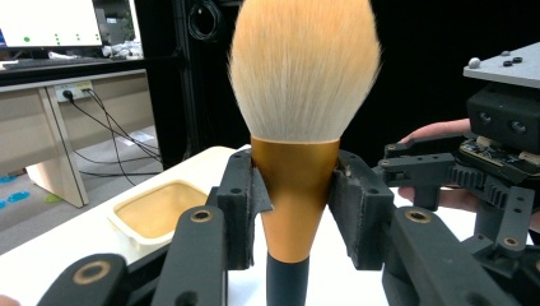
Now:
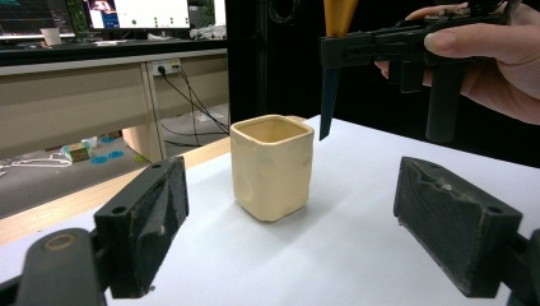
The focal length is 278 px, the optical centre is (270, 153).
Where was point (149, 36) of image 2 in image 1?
[51, 55]
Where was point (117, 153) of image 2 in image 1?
[21, 195]
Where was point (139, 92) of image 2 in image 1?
[41, 122]
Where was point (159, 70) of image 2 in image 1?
[65, 95]
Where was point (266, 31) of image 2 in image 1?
[188, 48]
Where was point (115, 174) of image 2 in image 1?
[17, 221]
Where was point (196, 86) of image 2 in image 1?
[114, 110]
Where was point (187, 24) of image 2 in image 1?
[99, 41]
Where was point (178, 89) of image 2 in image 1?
[92, 116]
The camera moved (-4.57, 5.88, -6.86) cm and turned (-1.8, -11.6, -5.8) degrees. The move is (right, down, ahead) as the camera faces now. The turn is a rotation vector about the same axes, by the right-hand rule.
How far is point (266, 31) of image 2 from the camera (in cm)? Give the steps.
Match in image 1: (188, 48)
Lens distortion: small
Without the rotation = (188, 48) rotated by (1.8, 11.6, 5.8) degrees = (257, 37)
Disparity in x = 257 - 266 = -9 px, too small to triangulate
Estimated depth ≈ 130.9 cm
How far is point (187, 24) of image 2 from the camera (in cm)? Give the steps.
Match in image 1: (99, 41)
Lens distortion: small
Without the rotation = (99, 41) rotated by (1.8, 11.6, 5.8) degrees = (178, 29)
Disparity in x = 178 - 187 = -9 px, too small to triangulate
Estimated depth ≈ 179.1 cm
